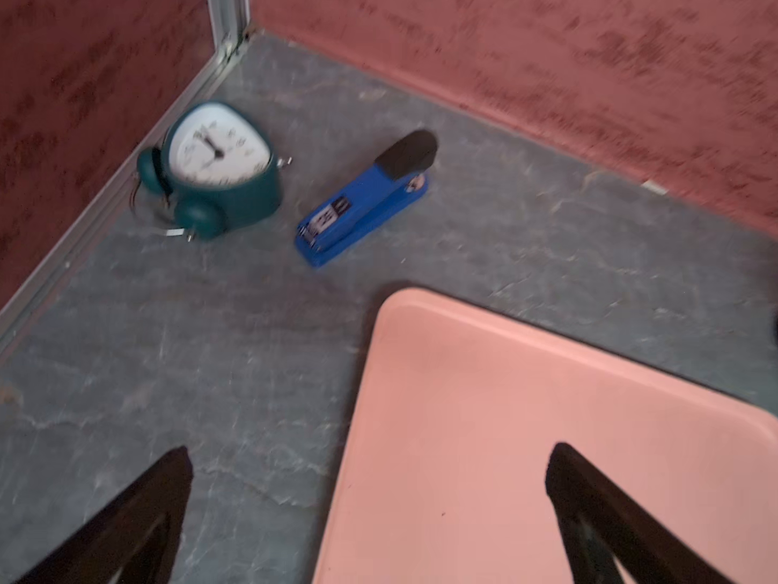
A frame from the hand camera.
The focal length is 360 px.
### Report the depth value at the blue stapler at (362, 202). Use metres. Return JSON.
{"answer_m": 0.30}

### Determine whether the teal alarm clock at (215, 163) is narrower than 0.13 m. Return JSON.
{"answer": true}

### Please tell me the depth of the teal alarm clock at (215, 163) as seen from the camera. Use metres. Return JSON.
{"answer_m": 0.28}

